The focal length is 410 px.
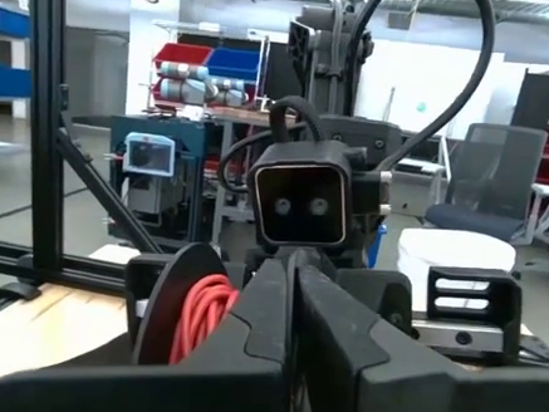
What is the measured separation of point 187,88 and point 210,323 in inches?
94.17

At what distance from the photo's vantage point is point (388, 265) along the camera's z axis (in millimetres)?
2955

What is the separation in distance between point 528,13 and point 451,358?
5647 mm

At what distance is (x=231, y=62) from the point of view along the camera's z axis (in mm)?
3811

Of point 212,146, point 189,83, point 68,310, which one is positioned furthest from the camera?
point 212,146

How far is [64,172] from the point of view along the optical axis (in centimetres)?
57.9

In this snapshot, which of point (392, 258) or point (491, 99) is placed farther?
point (491, 99)

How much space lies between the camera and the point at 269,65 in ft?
12.949

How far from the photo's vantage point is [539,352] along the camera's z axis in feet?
1.871

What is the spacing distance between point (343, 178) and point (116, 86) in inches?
210.86

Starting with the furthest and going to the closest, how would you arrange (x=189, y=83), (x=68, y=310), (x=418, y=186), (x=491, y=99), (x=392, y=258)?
(x=418, y=186) > (x=491, y=99) > (x=392, y=258) > (x=189, y=83) > (x=68, y=310)

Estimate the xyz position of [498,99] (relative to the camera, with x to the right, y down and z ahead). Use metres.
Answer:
(2.317, -1.104, 4.345)

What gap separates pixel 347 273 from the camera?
0.173 meters

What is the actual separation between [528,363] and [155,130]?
2158 millimetres

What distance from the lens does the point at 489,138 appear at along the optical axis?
9.235 ft

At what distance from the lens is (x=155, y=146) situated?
2305 mm

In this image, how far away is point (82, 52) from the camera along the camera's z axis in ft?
16.129

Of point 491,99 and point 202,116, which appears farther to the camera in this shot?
point 491,99

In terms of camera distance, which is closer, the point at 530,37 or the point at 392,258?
the point at 392,258

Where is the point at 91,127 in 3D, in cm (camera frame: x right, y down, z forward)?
(-233.1, -99.7, 502.6)

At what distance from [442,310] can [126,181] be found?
2572mm

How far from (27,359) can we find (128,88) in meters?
5.016

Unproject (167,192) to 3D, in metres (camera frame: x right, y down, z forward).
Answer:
(-0.695, -0.086, 2.601)
